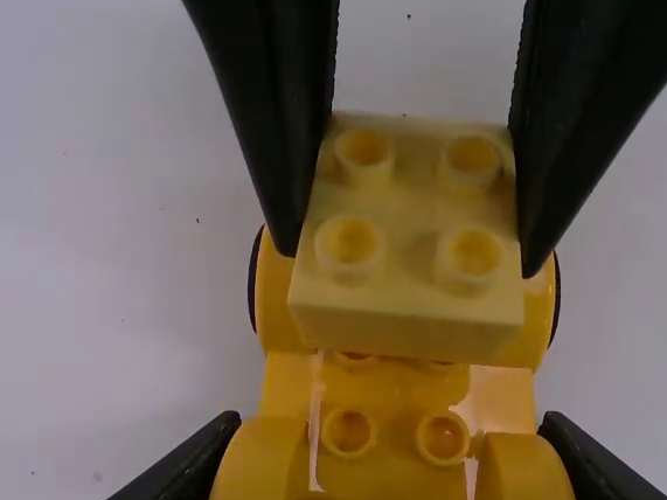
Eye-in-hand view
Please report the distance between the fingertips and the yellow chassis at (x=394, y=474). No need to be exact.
15 millimetres
